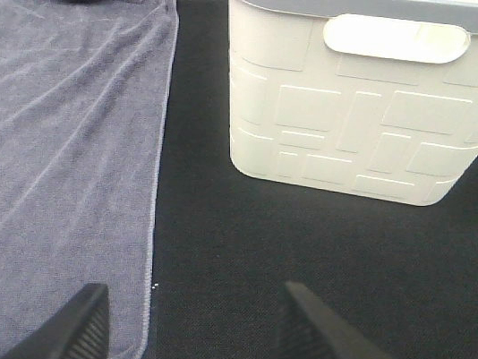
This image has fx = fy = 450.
How close are the fingertips to the white bin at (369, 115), distance-wise? Report lengths in inches. Leave out the unit.
=> 11.7
